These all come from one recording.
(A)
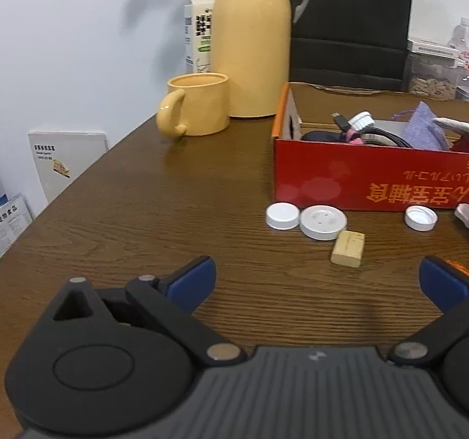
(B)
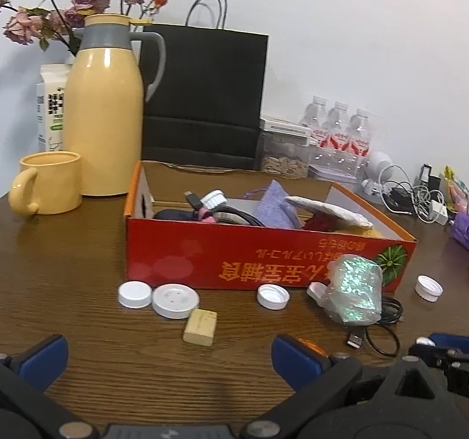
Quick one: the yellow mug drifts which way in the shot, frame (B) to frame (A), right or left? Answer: right
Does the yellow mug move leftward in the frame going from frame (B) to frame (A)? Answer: no
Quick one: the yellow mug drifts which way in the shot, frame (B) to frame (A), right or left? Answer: right
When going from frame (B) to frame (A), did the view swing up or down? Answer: down
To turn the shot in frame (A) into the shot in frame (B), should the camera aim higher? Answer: yes
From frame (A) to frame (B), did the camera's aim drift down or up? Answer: up
